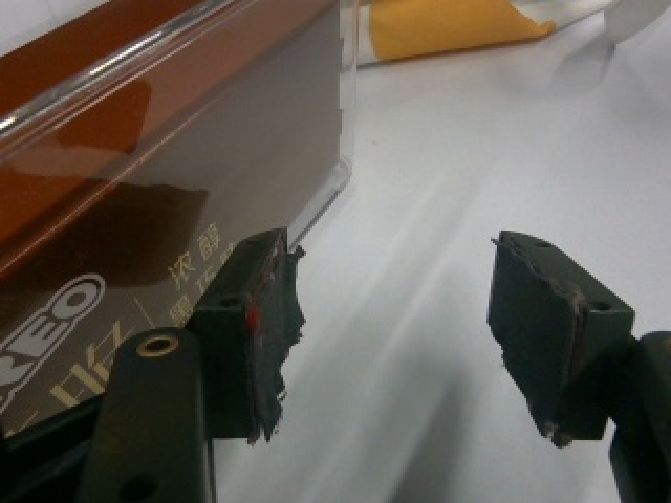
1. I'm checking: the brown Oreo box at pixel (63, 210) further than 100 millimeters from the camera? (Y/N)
N
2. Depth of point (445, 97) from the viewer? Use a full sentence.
Judging by eye, point (445, 97) is 189 millimeters from the camera.
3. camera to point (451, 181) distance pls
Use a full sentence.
Seen from the camera, point (451, 181) lies at a depth of 158 millimeters.
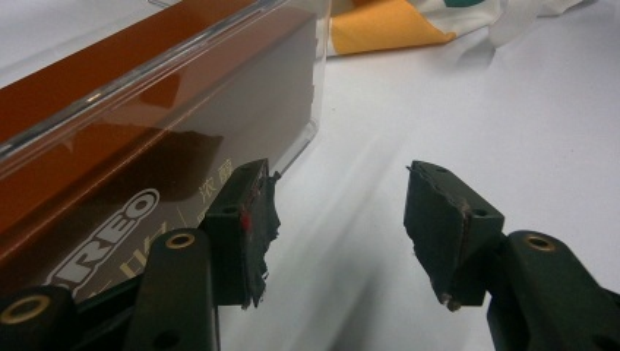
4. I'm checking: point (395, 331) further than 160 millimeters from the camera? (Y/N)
N
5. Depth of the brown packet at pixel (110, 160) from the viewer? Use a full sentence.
Judging by eye, the brown packet at pixel (110, 160) is 68 millimeters from the camera.
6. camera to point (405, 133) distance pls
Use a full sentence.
Seen from the camera, point (405, 133) lies at a depth of 167 millimeters.
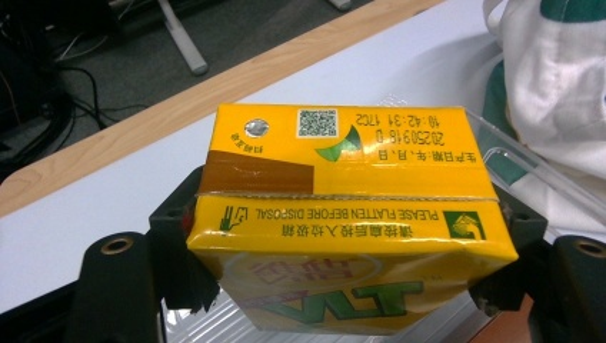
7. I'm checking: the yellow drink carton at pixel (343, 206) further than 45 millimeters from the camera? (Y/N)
Y
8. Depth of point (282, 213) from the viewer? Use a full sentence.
Judging by eye, point (282, 213) is 68 millimeters from the camera.
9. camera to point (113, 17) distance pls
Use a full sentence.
Seen from the camera, point (113, 17) lies at a depth of 1446 millimeters.
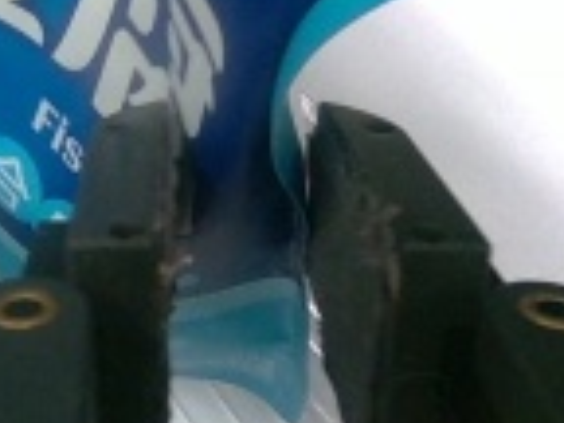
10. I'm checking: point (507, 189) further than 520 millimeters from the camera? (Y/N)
N
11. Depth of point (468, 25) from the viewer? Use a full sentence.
Judging by eye, point (468, 25) is 295 millimeters from the camera.
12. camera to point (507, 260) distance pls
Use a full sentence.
Seen from the camera, point (507, 260) lies at a depth of 258 millimeters.
